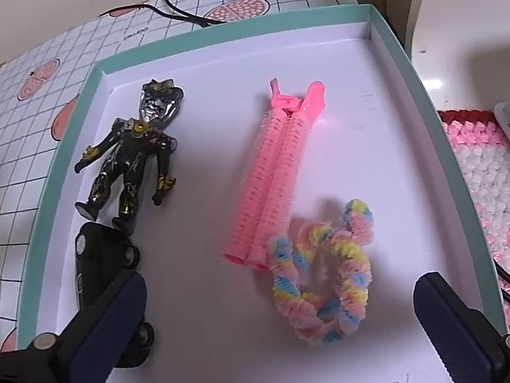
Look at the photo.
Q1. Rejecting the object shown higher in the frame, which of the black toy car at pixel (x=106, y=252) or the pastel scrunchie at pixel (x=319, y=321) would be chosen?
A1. the pastel scrunchie

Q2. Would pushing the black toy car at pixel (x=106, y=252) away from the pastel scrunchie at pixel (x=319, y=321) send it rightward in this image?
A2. no

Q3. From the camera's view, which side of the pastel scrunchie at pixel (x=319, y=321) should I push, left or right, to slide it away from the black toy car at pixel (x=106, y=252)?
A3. left

